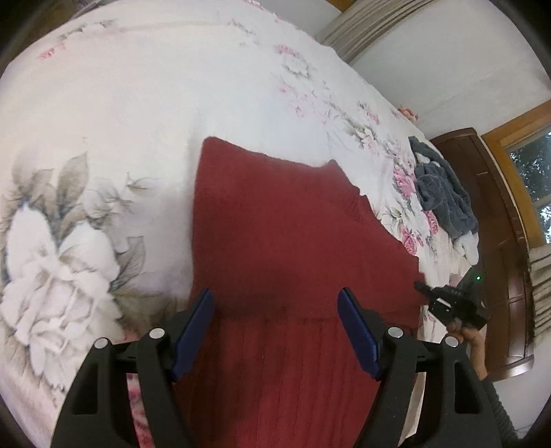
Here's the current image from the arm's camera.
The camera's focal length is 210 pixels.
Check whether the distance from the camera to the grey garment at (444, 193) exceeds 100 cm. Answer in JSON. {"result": false}
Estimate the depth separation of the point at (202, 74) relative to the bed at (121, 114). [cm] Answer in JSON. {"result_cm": 9.8}
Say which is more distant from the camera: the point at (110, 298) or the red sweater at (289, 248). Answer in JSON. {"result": "red sweater at (289, 248)"}
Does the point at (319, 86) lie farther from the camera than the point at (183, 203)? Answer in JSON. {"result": true}
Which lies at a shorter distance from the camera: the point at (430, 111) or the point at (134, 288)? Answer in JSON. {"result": "point at (134, 288)"}
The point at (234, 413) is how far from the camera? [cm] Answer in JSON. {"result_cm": 12.3}
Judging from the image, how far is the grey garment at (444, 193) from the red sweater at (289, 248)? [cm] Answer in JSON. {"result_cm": 85.7}
